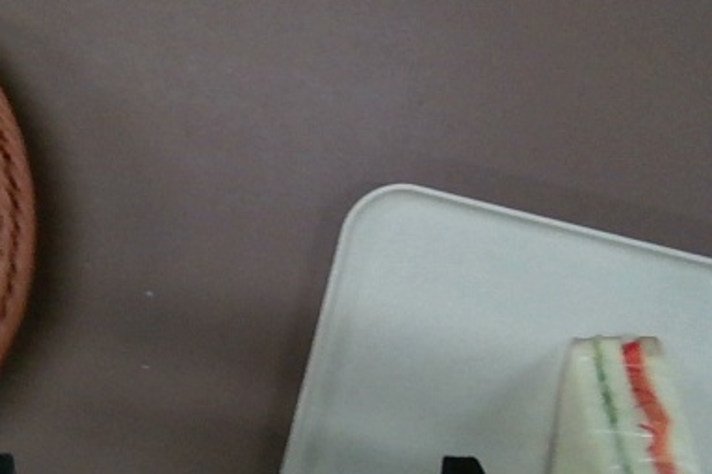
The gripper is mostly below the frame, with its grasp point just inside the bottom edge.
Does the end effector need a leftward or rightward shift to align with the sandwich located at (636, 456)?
Right
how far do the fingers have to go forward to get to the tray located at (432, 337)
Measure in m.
About 0.236 m
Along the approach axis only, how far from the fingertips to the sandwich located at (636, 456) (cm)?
About 13.4 cm
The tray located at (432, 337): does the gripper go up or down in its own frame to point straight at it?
Down
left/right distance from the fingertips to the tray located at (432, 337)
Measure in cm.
9.4 cm to the right
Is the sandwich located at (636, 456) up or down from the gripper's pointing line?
Down
